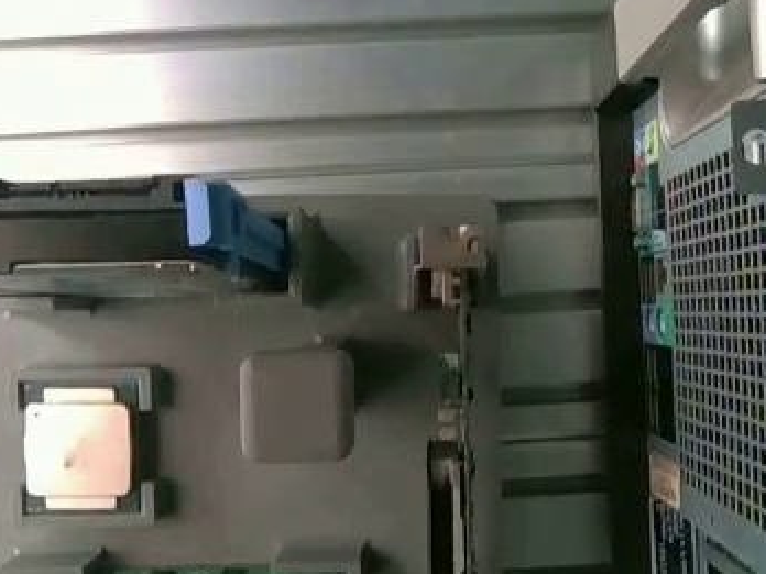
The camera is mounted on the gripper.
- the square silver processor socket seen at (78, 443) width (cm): 4.3
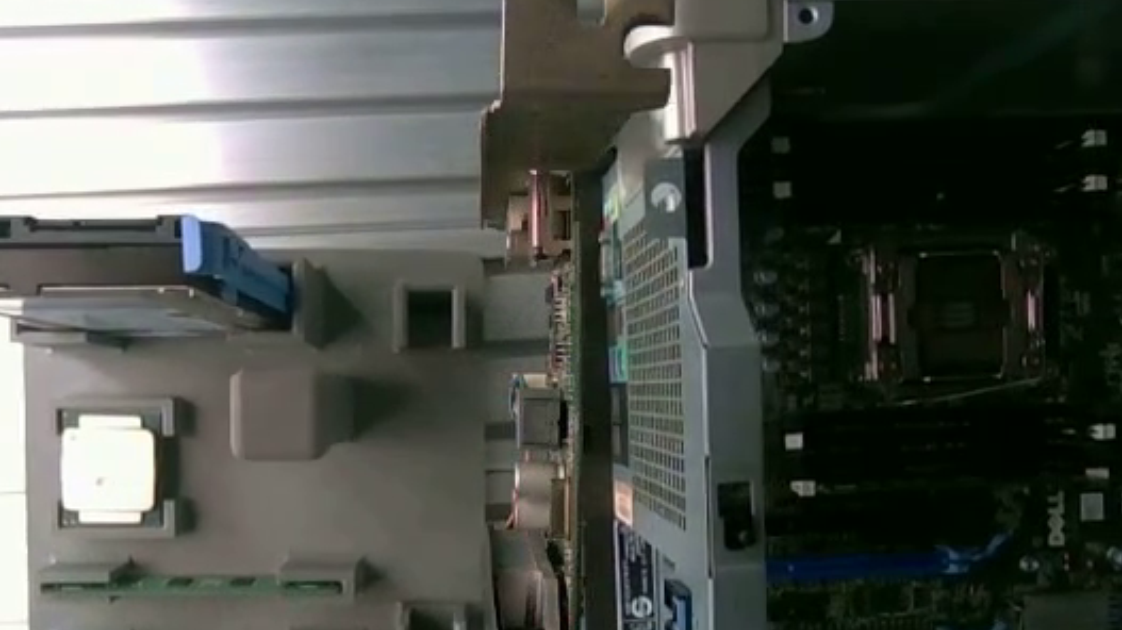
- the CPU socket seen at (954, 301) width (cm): 8.5
